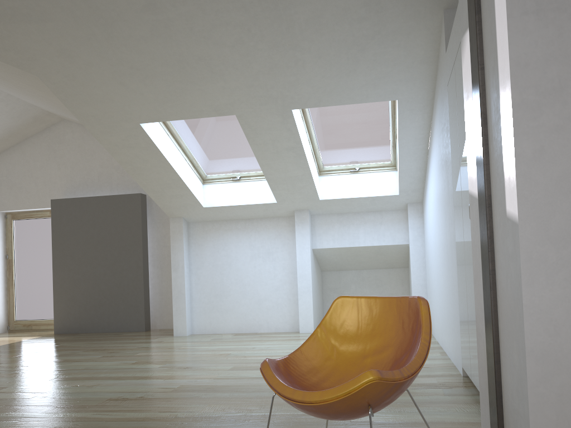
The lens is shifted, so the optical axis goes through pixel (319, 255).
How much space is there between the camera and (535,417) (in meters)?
1.30

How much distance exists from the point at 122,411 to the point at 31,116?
22.5 feet

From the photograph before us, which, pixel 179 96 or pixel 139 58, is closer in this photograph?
pixel 139 58

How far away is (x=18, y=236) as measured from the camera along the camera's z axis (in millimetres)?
8919

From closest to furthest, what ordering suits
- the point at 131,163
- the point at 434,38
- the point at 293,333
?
the point at 434,38
the point at 131,163
the point at 293,333

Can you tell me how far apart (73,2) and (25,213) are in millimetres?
6180

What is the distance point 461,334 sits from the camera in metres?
3.70

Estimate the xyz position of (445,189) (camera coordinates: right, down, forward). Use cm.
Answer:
(109, -57, 430)

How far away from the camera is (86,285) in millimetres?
8123

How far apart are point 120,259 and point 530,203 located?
25.4ft

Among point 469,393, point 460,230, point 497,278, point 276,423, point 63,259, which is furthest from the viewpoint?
point 63,259

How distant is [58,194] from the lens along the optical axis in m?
8.59

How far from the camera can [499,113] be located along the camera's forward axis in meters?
1.47

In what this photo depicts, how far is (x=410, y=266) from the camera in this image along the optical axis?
22.7 feet

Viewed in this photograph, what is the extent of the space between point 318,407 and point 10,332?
888cm

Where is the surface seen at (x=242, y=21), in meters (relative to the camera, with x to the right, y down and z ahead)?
(-0.62, -1.88, 3.99)

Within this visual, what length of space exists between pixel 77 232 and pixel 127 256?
985 mm

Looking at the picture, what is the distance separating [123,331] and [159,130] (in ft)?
12.4

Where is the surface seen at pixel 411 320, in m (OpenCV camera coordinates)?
(0.41, 0.30, 2.24)

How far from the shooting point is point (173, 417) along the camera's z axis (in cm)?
302

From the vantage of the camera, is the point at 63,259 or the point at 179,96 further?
the point at 63,259

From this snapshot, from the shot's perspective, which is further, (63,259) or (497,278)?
(63,259)

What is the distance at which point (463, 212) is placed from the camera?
3.32 meters
